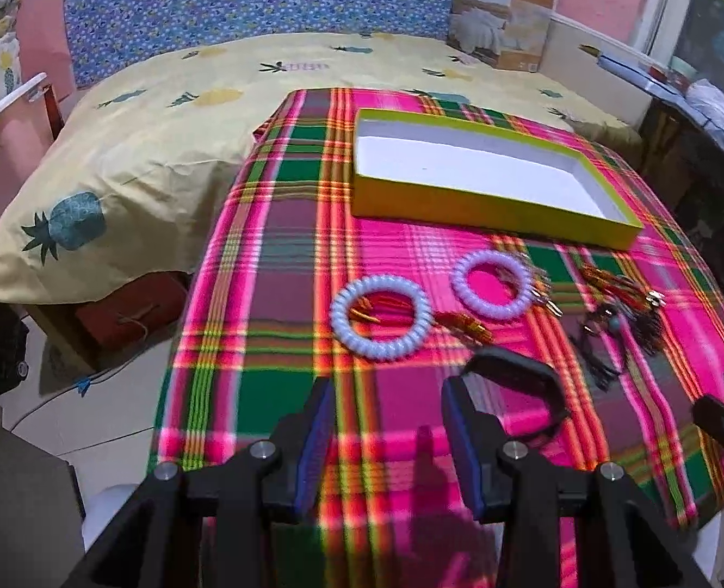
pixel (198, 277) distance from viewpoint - 19 cm
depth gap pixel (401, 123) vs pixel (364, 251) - 10 cm
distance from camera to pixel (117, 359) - 64 cm
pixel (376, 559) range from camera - 11 cm
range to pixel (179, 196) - 43 cm
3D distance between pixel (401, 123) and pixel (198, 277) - 26 cm
